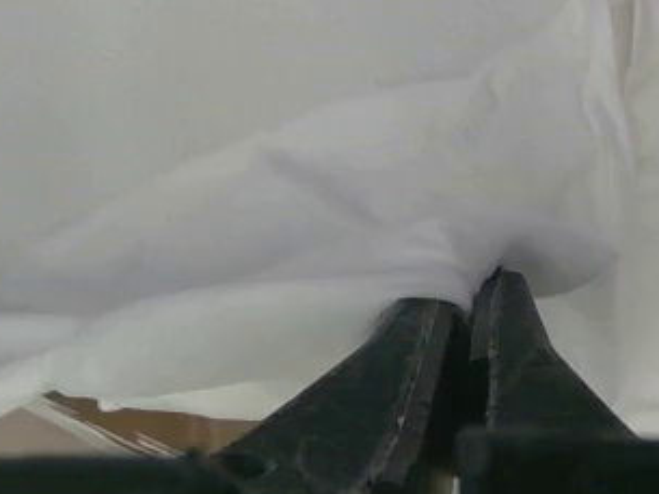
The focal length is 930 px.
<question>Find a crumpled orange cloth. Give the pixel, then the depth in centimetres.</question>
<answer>not found</answer>
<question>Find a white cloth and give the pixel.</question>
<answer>303,212</answer>
